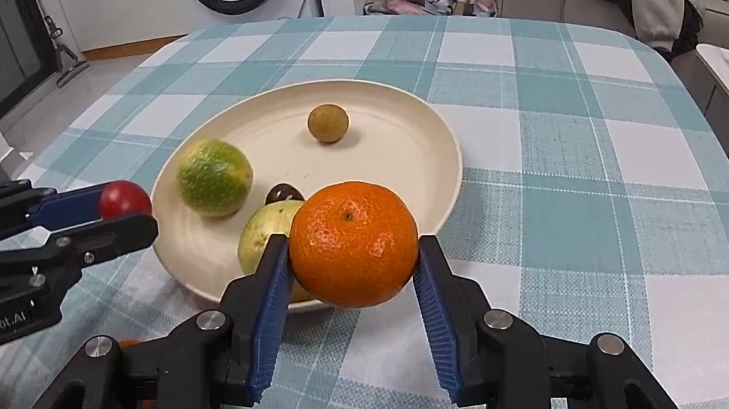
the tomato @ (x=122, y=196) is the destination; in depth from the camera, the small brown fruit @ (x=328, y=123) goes closer
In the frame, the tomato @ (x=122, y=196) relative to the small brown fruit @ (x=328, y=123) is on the left.
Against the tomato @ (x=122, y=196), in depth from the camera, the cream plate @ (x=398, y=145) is farther.
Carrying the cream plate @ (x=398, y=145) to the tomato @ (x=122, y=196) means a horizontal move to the left in the frame.
